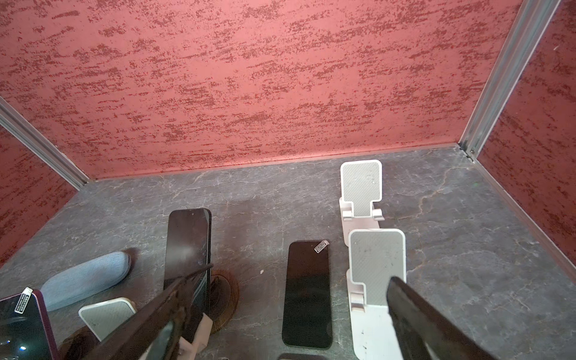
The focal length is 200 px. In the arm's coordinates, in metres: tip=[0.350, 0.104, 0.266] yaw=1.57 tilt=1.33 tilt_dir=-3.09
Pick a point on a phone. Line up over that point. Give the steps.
Phone: pixel (307, 323)
Where the gripper would land: below the picture
Error right in the picture ≈ -0.018 m
Error up in the picture ≈ 0.051 m
Picture right, in the arm's axes = (cos(yaw), sin(yaw)) = (cos(1.57), sin(1.57)) = (0.001, 1.000)
Picture up, in the arm's axes = (-sin(yaw), cos(yaw)) = (-1.000, 0.001)
Move = error right × picture right + error up × picture up = -0.018 × (0.001, 1.000) + 0.051 × (-1.000, 0.001) = (-0.051, -0.018) m
Target = tip + move = (0.350, 0.104) + (-0.051, -0.018) = (0.299, 0.086) m
Length of the move = √((-0.051)² + (-0.018)²) = 0.054 m
Lined up before the move (within 0.02 m)? 0.054 ≥ 0.02, so no
